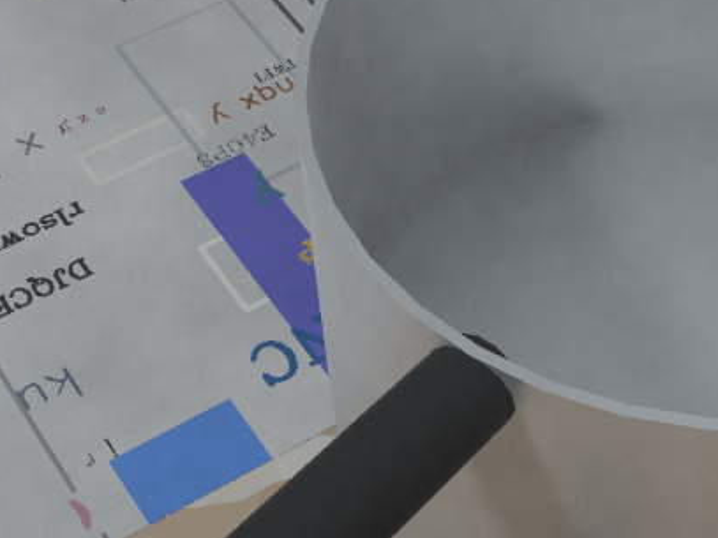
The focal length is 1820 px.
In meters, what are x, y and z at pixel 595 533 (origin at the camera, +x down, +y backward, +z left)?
(0.059, -0.405, -0.053)

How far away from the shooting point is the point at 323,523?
0.343 meters

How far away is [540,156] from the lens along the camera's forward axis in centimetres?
56.1

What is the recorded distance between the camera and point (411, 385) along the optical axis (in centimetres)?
37.1

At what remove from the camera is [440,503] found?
0.437 metres

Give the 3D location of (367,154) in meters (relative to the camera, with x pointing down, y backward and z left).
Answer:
(-0.032, -0.508, -0.002)

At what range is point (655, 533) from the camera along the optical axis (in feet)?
1.308

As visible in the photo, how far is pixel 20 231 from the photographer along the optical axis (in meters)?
0.555

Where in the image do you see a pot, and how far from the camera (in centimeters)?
(687, 233), 53.9 centimeters

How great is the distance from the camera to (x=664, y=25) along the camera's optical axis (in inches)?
21.24

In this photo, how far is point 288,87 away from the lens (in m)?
0.589
